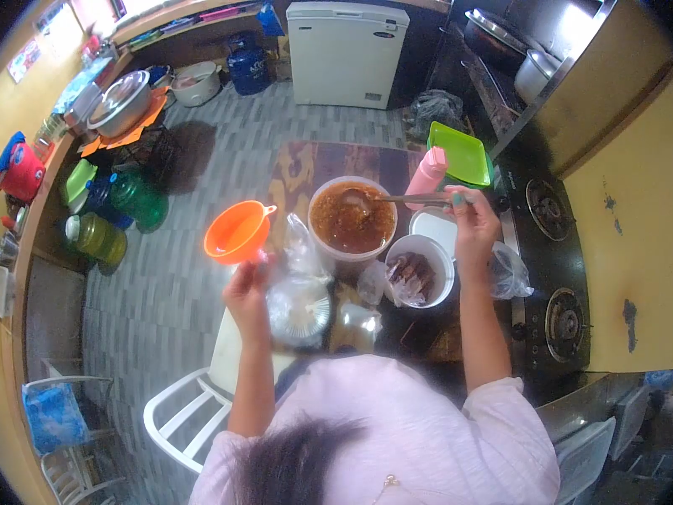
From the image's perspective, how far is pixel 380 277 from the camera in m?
0.565

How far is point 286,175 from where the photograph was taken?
2.449 ft

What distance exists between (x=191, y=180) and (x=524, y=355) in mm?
1907

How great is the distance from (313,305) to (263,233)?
36.5 centimetres

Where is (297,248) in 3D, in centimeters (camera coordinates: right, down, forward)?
(-9.3, -1.0, 61.5)

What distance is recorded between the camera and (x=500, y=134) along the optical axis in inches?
29.51

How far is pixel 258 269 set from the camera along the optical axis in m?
0.328

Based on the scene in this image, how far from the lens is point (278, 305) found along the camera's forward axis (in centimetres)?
55.2

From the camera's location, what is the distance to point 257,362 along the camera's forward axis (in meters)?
0.313

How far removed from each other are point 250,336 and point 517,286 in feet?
1.985

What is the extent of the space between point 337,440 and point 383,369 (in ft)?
0.595

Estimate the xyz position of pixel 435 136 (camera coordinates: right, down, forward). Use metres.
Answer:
(0.290, -0.344, 0.669)

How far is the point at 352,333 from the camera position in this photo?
1.966ft

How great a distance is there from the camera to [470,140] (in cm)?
66.8

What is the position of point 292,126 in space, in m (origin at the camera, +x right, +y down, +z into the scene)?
(-0.315, -0.908, 1.684)

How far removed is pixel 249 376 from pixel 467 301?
0.318 metres

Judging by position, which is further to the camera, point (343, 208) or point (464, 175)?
point (464, 175)

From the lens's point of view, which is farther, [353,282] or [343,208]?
[353,282]

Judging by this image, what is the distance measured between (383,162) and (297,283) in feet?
1.543

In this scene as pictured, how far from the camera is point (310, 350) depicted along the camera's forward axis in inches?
22.80
